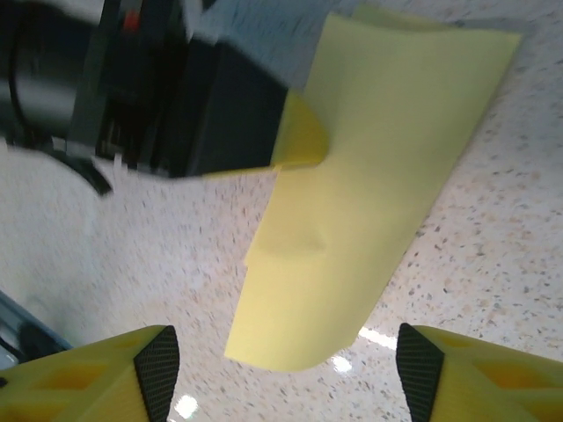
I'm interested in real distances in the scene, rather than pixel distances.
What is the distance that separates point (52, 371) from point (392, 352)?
0.614 feet

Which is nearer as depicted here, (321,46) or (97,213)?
(321,46)

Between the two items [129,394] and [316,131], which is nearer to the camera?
[129,394]

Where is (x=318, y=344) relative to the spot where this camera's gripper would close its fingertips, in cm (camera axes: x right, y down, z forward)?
(2.2, 5.0, 13.2)

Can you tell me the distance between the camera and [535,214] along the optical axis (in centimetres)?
16.7

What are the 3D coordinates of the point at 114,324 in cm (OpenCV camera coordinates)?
(-17.3, 11.3, 35.1)

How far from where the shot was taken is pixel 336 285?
0.697 ft

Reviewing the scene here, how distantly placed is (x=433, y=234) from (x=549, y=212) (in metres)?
0.054

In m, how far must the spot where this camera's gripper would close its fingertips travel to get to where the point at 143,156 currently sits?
0.096

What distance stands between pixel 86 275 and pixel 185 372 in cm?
16.3

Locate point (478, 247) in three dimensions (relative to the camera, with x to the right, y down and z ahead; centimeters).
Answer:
(10.3, 1.7, 18.1)

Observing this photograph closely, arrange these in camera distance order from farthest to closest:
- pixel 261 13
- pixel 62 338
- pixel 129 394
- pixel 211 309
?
pixel 62 338
pixel 211 309
pixel 261 13
pixel 129 394

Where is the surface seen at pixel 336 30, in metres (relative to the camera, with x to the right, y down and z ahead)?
(0.033, -0.112, 0.208)

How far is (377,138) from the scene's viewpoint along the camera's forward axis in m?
0.198

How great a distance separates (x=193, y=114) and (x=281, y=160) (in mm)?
42

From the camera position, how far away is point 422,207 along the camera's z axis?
0.192 meters

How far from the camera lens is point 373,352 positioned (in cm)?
21.3

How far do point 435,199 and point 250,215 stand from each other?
5.00 inches

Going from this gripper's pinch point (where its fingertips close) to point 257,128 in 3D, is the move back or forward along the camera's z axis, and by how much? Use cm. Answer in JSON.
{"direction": "forward", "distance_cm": 5.3}

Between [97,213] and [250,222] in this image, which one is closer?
[250,222]

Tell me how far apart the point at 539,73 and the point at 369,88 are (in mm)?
82

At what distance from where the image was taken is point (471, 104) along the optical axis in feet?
0.577

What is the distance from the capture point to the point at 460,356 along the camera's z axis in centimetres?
7.0

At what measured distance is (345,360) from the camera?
8.80 inches

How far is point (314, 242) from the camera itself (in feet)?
0.715

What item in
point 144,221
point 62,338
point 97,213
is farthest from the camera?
point 62,338

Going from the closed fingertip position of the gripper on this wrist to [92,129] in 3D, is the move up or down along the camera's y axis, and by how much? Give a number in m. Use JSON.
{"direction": "up", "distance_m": 0.063}
